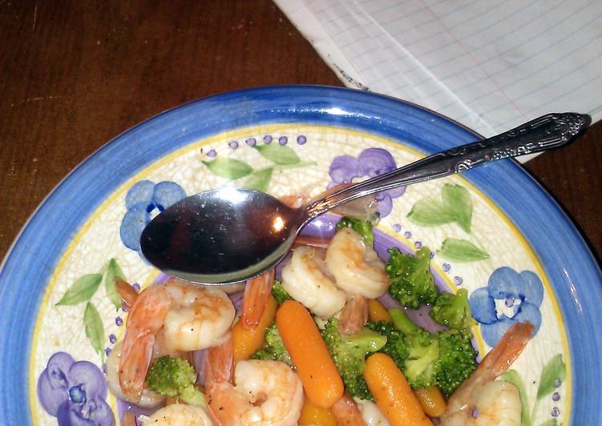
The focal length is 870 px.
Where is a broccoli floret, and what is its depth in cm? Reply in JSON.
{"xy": [434, 355], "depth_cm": 35.5}
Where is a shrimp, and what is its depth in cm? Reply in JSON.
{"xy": [175, 323], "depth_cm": 34.1}
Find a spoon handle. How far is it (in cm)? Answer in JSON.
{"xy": [466, 158], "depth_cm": 34.0}
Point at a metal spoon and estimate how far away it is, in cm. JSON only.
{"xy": [275, 225], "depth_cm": 35.9}
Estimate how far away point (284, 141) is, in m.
0.357
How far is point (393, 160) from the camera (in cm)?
35.5
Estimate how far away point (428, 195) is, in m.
0.360
